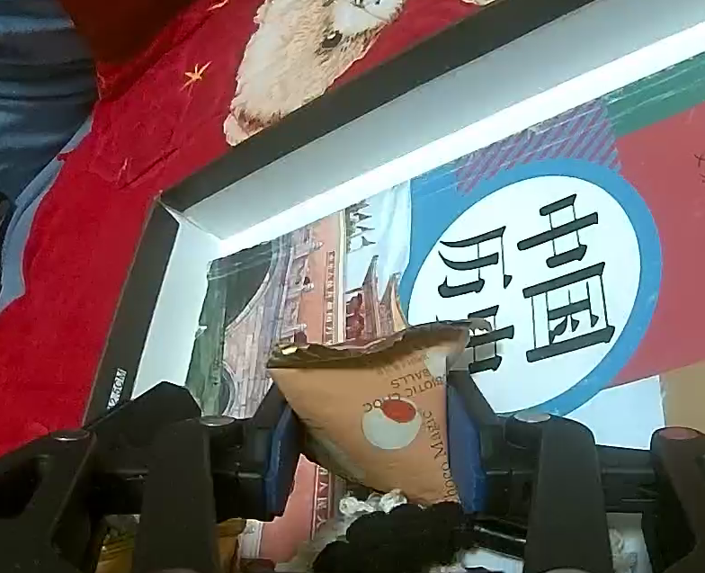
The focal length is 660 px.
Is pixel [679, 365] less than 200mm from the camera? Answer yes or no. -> yes
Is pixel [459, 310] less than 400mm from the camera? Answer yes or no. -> yes
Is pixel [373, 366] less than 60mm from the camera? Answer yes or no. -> no
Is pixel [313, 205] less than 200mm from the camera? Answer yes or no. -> no
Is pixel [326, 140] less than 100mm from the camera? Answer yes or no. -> no
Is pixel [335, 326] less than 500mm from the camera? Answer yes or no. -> yes
